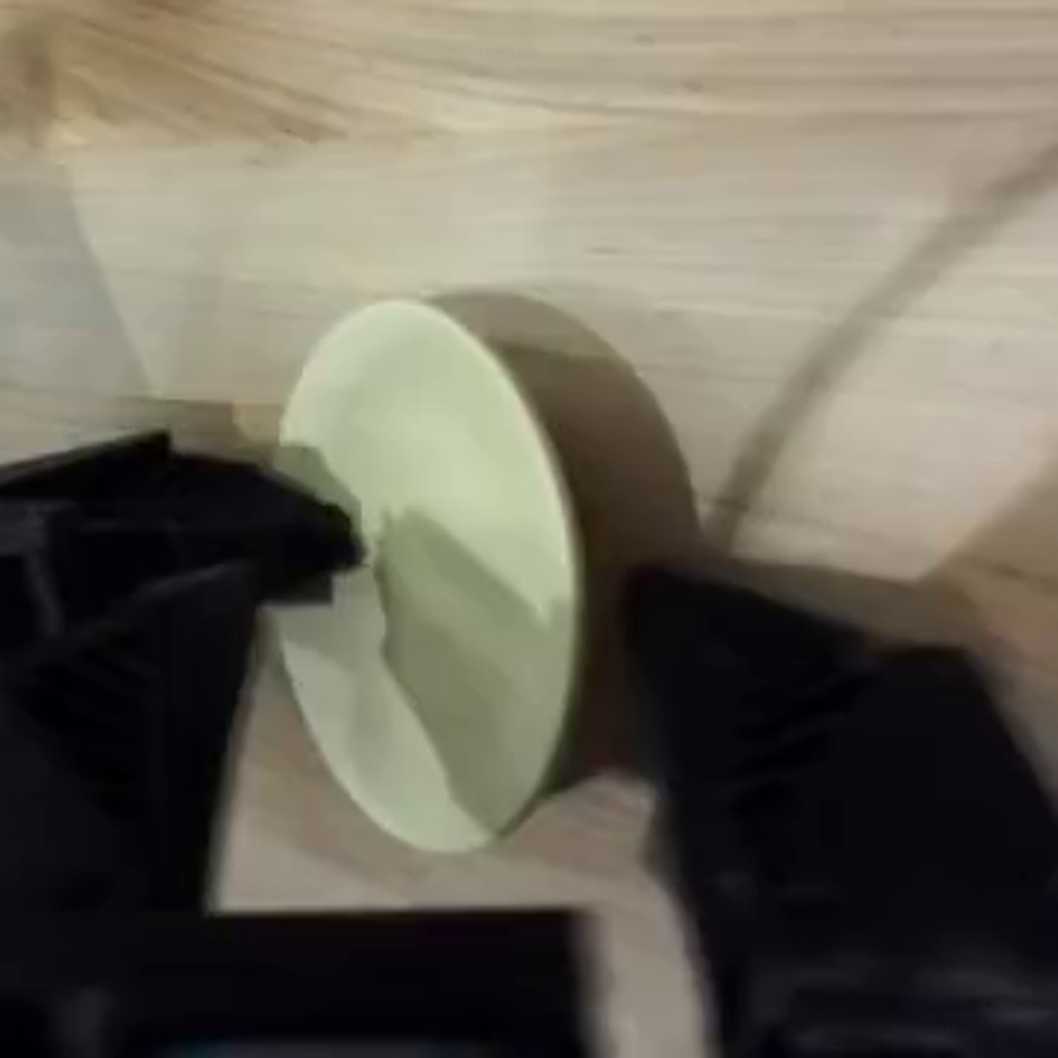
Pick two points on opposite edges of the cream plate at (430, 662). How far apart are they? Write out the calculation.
Real size ≈ 11.2 cm
Opposite edges: (427, 307), (427, 847)
Size in pixels = 847 - 307 = 540 px
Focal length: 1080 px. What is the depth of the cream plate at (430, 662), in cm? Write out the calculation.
Depth = focal length * real size / size in pixels = 1080 * 11.2 / 540 = 22.4 cm
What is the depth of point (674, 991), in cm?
22.3
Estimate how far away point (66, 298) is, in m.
0.32
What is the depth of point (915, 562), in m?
0.18
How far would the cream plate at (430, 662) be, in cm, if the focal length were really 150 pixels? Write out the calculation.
Depth = focal length * real size / size in pixels = 150 * 11.2 / 540 = 3.1 cm
